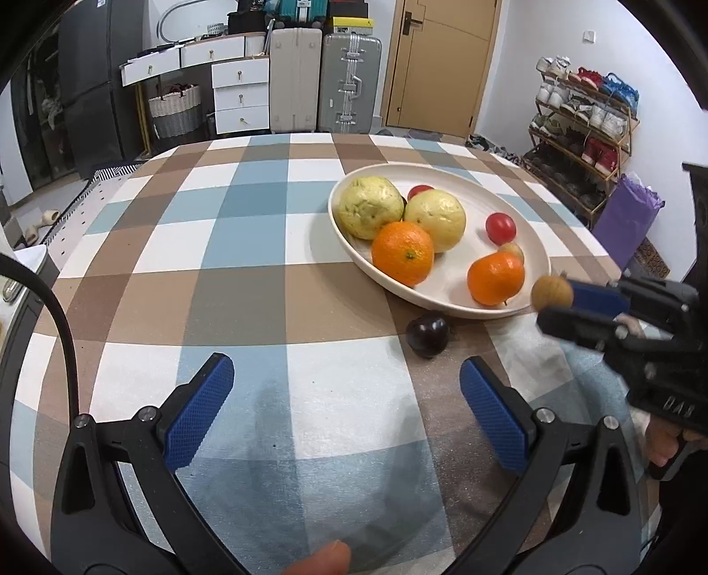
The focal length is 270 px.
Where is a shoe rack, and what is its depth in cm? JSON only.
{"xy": [536, 172], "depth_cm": 157.1}
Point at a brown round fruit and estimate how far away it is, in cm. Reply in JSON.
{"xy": [552, 290], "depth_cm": 11.2}
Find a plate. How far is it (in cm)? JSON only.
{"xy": [443, 290], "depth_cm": 18.5}
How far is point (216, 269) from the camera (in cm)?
18.9
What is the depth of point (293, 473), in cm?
10.7
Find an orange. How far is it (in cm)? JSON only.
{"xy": [402, 250], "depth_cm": 16.0}
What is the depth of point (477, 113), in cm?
259.7
